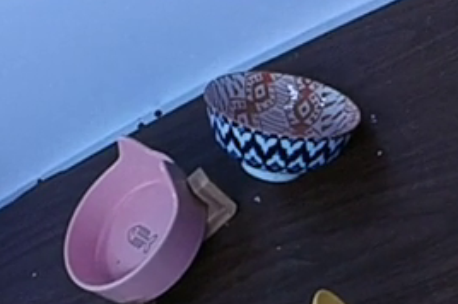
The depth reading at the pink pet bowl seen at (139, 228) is 48 centimetres.
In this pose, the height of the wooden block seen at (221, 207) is 5 centimetres.
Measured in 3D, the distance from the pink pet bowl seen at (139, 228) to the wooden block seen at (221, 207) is 8 centimetres.
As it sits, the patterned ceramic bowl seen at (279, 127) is 9 centimetres tall.
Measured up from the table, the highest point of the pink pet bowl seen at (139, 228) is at 7 centimetres.
